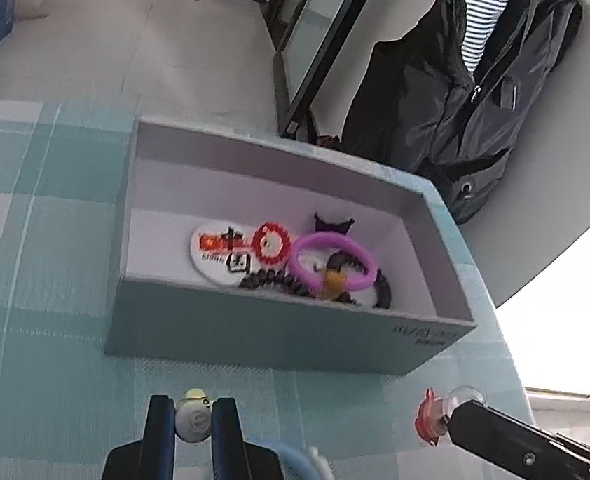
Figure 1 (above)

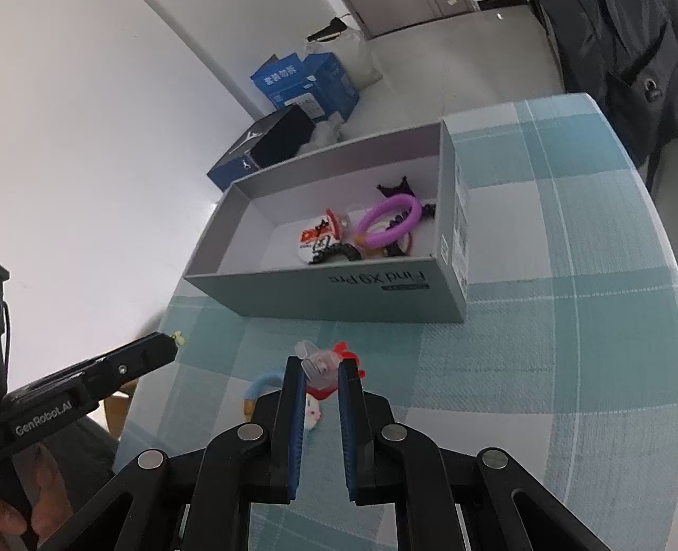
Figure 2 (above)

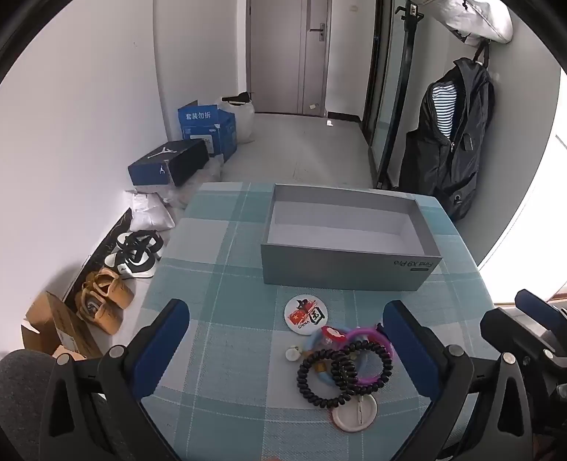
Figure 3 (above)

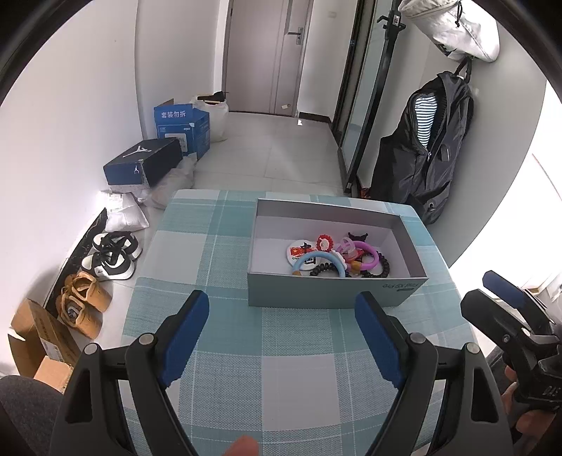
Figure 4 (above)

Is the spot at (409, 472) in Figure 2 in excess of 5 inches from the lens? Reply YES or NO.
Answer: NO.
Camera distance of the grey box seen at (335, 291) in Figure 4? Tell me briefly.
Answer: Estimated at 7.5 inches.
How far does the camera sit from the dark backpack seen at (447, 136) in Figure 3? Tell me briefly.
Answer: Roughly 15.1 inches.
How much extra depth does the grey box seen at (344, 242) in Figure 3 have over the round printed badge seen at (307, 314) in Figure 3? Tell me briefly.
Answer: 2.8 inches.
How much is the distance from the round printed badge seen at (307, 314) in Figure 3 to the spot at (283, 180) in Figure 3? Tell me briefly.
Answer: About 41.8 inches.
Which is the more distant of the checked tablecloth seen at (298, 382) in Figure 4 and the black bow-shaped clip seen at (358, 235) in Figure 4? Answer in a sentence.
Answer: The black bow-shaped clip is the more distant one.
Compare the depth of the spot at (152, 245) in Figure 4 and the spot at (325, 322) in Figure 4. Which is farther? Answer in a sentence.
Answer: I think the spot at (152, 245) in Figure 4.
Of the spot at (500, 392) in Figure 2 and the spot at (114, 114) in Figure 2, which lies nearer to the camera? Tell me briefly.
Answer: Should be the spot at (500, 392) in Figure 2.
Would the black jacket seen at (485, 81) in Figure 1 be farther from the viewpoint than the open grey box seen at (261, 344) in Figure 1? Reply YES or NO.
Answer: YES.
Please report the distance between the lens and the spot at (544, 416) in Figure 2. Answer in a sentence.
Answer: I'd estimate 4.7 inches.
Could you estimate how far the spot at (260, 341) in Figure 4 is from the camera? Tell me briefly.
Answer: 7.5 inches, roughly.
